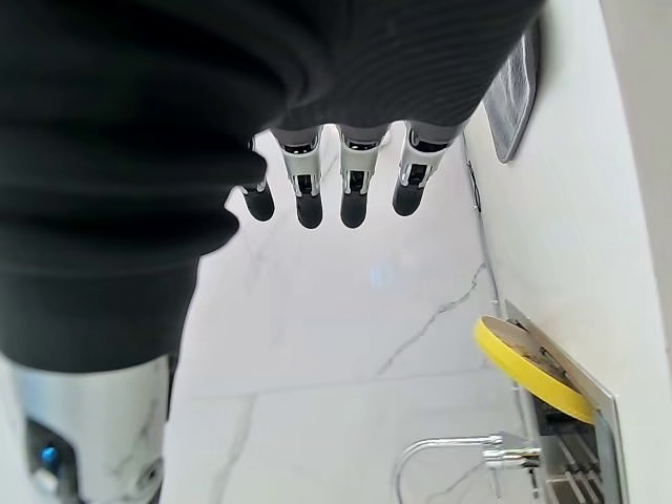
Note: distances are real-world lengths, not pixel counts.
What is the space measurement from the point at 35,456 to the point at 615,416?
359 mm

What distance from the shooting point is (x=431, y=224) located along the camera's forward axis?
30.75 inches

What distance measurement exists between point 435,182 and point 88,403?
0.803 m

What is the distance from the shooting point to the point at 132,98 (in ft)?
0.159

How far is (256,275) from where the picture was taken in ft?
3.039

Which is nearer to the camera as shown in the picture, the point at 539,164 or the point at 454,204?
the point at 539,164

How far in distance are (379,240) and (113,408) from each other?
78.7 centimetres

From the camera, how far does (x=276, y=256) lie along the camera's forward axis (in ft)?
2.969

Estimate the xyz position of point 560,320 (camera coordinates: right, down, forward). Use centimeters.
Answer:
(25.6, 5.3, 35.7)

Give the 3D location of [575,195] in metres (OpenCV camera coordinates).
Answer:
(0.196, -0.058, 0.256)

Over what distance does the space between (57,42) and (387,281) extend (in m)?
0.812

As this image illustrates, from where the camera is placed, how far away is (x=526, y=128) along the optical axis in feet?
1.111

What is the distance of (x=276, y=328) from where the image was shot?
921 mm

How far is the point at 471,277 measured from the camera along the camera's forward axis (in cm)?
76.8

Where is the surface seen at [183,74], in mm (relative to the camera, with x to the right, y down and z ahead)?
(-21, -30, 50)

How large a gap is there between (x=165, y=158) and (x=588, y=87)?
0.265 m

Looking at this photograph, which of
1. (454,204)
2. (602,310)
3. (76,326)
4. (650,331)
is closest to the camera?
(76,326)

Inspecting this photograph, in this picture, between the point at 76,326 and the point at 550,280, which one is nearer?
the point at 76,326

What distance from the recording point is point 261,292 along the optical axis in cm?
92.5

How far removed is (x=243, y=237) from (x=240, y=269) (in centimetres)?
9.0

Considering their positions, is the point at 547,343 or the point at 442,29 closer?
the point at 442,29

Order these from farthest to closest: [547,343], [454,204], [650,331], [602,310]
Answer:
[454,204], [547,343], [602,310], [650,331]

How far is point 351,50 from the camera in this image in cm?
6.3
